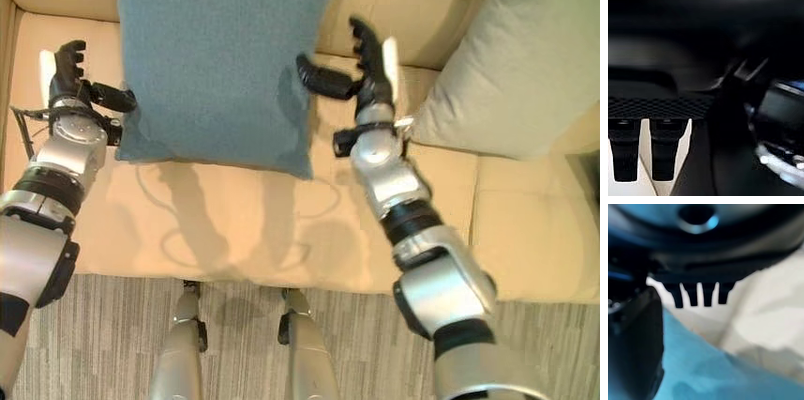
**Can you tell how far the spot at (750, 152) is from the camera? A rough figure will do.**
0.06 metres

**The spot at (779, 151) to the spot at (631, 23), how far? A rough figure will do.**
0.04 metres

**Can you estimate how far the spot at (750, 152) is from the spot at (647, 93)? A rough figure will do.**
0.03 metres

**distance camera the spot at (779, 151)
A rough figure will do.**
0.06 metres

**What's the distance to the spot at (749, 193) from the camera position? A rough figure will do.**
0.06 metres

